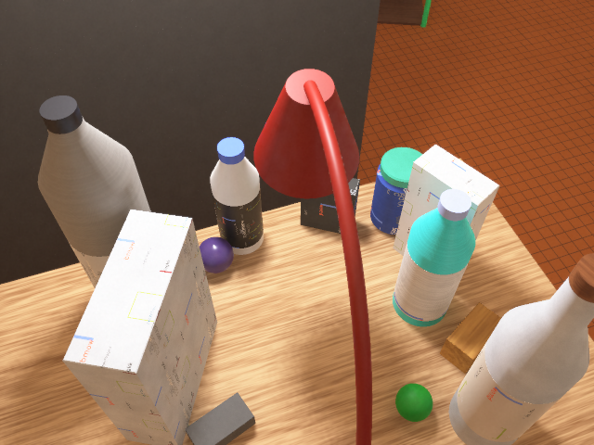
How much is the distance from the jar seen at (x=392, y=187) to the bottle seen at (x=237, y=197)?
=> 19.1 centimeters
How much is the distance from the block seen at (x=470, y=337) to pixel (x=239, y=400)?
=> 26.5 centimeters
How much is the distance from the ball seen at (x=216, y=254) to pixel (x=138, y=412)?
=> 23.3 centimeters
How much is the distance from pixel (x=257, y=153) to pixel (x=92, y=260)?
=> 20.5 centimeters
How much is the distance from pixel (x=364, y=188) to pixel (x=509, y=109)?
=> 127.4 centimeters
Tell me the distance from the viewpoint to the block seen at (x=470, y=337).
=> 63.6 centimeters
